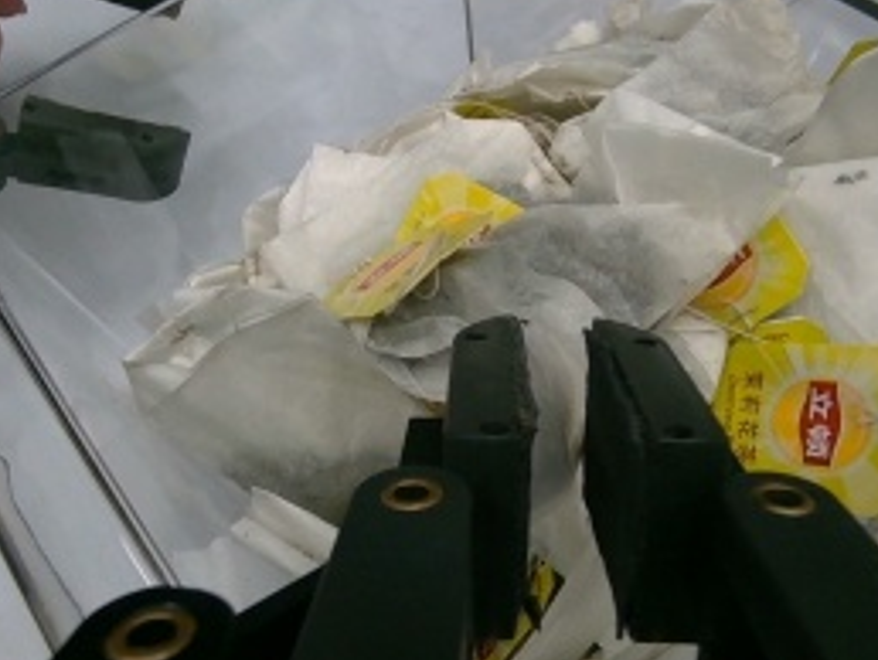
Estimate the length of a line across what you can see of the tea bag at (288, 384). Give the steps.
Real size ≈ 3.4 cm
Opposite edges: (211, 462), (346, 327)
Apparent size = √((346 - 211)² + (462 - 327)²) = 191 px
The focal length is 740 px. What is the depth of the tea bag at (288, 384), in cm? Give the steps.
Distance from the camera = focal length × real size / apparent size = 740 × 3.4 / 191 = 13.2 cm
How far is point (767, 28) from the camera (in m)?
0.149
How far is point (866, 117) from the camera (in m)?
0.130
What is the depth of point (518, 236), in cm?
13.8
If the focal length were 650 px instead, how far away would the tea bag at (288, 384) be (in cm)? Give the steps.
Distance from the camera = focal length × real size / apparent size = 650 × 3.4 / 191 = 11.6 cm
